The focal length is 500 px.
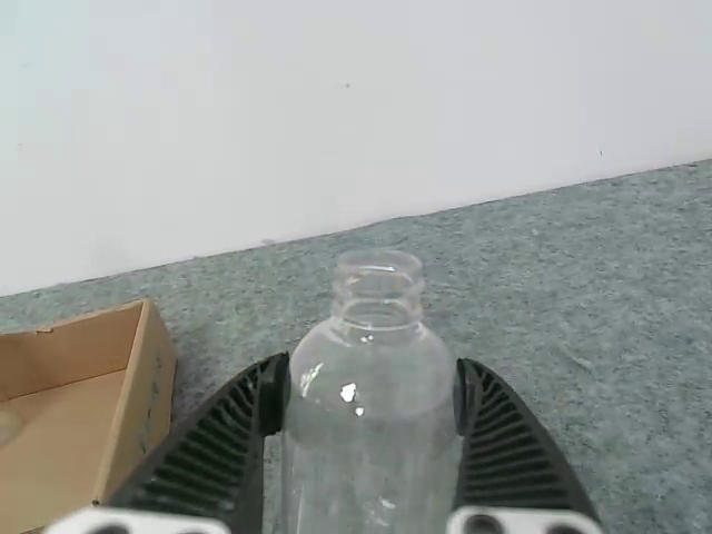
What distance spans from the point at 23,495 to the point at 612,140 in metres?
0.53

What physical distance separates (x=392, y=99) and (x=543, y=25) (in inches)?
5.36

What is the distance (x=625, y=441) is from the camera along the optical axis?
0.848 ft

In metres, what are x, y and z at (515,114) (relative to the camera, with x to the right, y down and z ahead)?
(0.133, -0.137, 0.450)

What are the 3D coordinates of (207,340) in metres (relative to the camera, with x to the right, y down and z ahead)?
(-0.117, 0.054, 0.370)

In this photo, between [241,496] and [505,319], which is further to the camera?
[505,319]

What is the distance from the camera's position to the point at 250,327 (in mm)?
376

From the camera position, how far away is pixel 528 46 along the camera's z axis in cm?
42.0

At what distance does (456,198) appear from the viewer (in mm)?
484

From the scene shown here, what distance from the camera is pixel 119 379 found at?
0.34 m

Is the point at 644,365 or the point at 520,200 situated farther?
the point at 520,200

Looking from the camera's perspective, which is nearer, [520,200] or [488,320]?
[488,320]

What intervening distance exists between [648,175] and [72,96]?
50.9cm

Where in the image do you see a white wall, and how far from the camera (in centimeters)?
(335, 100), 42.0 centimeters

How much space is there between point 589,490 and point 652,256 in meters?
0.21

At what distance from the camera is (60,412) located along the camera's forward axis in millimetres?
326

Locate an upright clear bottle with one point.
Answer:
[373, 435]

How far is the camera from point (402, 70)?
0.41 m

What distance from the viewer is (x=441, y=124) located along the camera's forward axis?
17.48 inches

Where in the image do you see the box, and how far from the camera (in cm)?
[78, 402], 33.1 cm
